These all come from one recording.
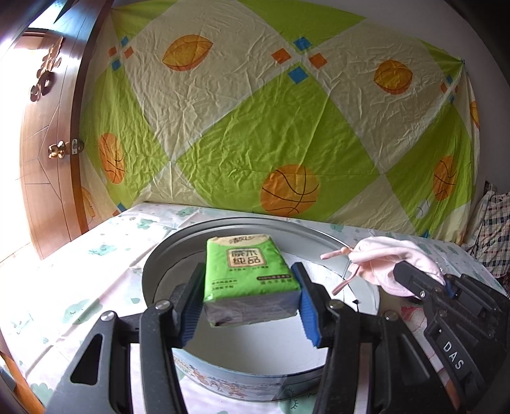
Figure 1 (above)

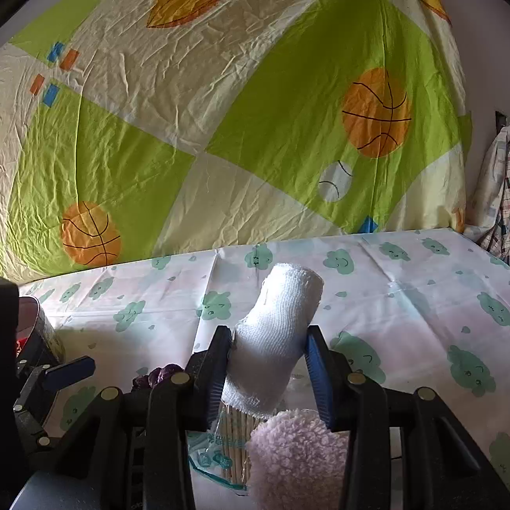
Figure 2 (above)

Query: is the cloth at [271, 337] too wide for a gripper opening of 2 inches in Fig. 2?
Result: no
